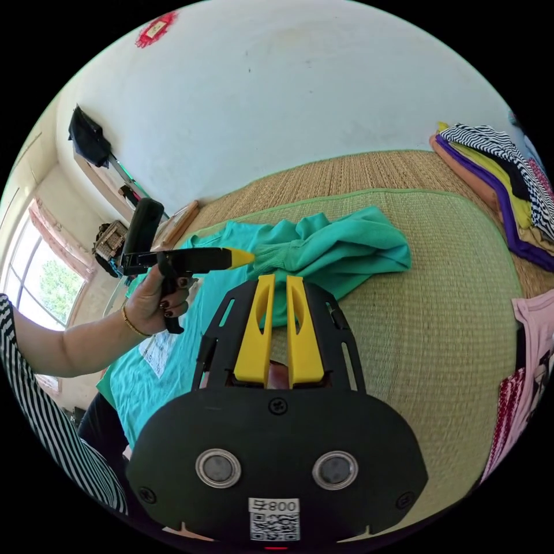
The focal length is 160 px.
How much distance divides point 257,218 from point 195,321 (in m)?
0.487

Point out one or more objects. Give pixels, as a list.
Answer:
- pale green mat (450, 323)

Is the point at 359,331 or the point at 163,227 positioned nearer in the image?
the point at 359,331

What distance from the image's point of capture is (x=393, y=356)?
205 mm

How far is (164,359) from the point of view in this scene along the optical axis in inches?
18.20

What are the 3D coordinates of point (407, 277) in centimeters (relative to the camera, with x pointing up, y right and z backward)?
(0.7, 25.4, -25.7)

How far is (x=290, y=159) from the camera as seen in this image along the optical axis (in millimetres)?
810

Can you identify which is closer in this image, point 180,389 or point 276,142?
point 180,389

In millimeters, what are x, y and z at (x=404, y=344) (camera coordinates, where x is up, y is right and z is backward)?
(-103, 207, -205)

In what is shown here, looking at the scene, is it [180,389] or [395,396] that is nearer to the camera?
[395,396]

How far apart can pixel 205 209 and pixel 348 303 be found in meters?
1.401

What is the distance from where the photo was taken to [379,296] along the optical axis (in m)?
0.270

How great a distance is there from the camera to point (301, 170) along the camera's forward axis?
2.539ft

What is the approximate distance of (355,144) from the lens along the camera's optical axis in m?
0.607

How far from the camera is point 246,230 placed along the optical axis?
2.077ft

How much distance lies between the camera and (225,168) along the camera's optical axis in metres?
0.981

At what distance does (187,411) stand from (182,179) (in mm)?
1706

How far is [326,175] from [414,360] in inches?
29.86
